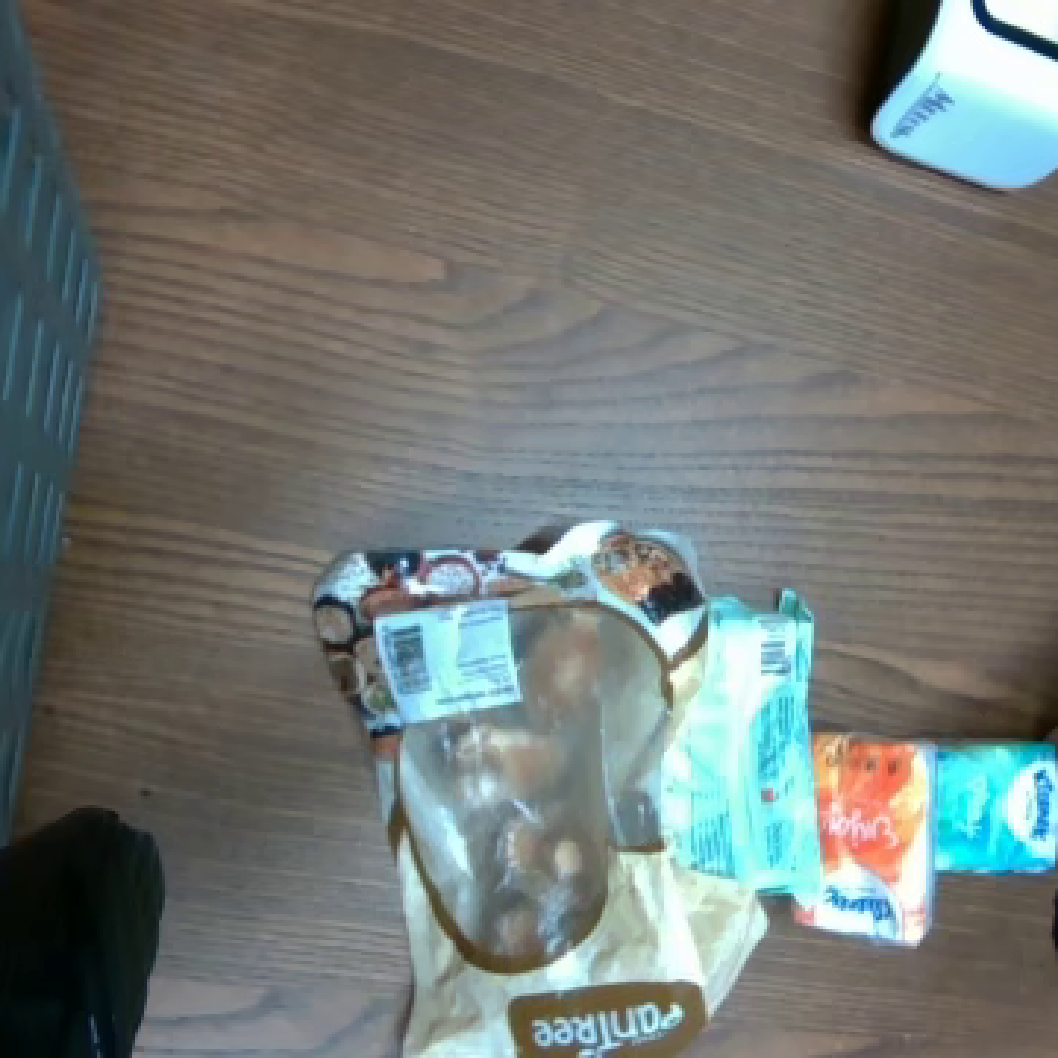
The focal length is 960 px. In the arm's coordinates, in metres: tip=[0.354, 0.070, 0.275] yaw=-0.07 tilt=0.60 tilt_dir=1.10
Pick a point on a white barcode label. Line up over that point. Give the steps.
White barcode label: at (451, 665)
Going straight down, the gripper lands at: (410, 689)
Offset right in the picture: about 0.013 m
Offset up in the picture: about 0.009 m
Picture right, in the arm's axes = (cos(yaw), sin(yaw)) = (cos(-0.07), sin(-0.07)) = (0.998, -0.070)
Picture up, in the arm's axes = (-sin(yaw), cos(yaw)) = (0.070, 0.998)
Move = offset right * picture right + offset up * picture up = 0.013 * (0.998, -0.070) + 0.009 * (0.070, 0.998) = (0.014, 0.008) m
New position = tip + move = (0.354, 0.070) + (0.014, 0.008) = (0.368, 0.078) m
Length of the move = sqrt(0.014^2 + 0.008^2) = 0.016 m
Lined up to begin with (within 0.02 m)? 0.016 < 0.02, so yes
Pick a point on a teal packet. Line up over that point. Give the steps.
Teal packet: at (997, 777)
Going straight down, the gripper lands at: (410, 689)
Offset right in the picture: about 0.243 m
Offset up in the picture: about -0.038 m
Picture right, in the arm's axes = (cos(yaw), sin(yaw)) = (cos(-0.07), sin(-0.07)) = (0.998, -0.070)
Picture up, in the arm's axes = (-sin(yaw), cos(yaw)) = (0.070, 0.998)
Move = offset right * picture right + offset up * picture up = 0.243 * (0.998, -0.070) + (-0.038) * (0.070, 0.998) = (0.240, -0.055) m
New position = tip + move = (0.354, 0.070) + (0.240, -0.055) = (0.594, 0.015) m
Length of the move = sqrt(0.240^2 + (-0.055)^2) = 0.246 m
Lined up to begin with (within 0.02 m)? 0.246 >= 0.02, so no
